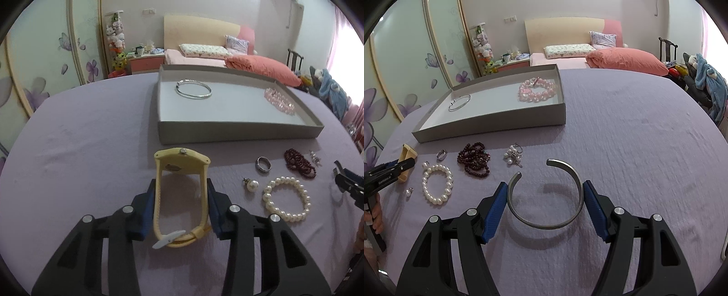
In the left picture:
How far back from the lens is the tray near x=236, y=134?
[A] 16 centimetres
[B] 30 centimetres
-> A
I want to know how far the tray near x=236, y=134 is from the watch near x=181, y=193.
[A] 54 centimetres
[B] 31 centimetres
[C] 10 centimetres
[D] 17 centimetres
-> C
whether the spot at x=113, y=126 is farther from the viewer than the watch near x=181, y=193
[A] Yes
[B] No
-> A
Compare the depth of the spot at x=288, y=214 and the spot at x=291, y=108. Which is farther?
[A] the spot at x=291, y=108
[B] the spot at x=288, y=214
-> A
